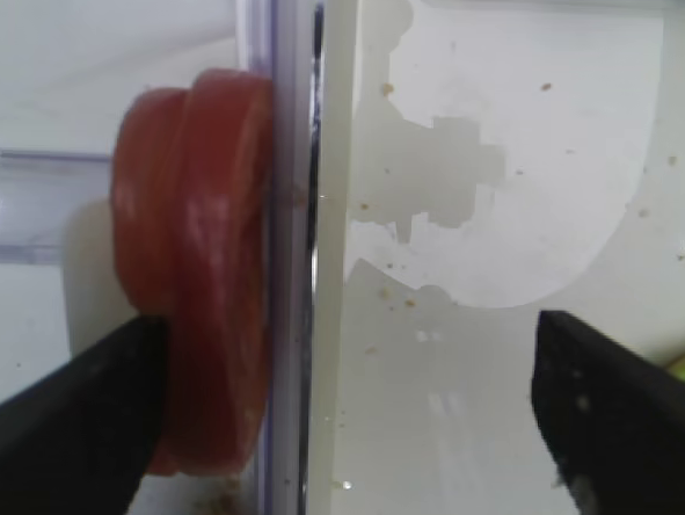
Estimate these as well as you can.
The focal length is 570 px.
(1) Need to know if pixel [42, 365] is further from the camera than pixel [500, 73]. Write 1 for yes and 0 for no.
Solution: 1
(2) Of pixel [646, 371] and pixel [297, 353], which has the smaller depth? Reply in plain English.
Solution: Pixel [646, 371] is in front.
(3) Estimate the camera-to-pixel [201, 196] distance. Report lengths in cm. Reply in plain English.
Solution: Roughly 10.7 cm.
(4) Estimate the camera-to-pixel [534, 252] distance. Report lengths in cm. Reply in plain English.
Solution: Close to 17.6 cm.
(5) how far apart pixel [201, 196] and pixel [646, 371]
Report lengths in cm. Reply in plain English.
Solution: 8.2 cm
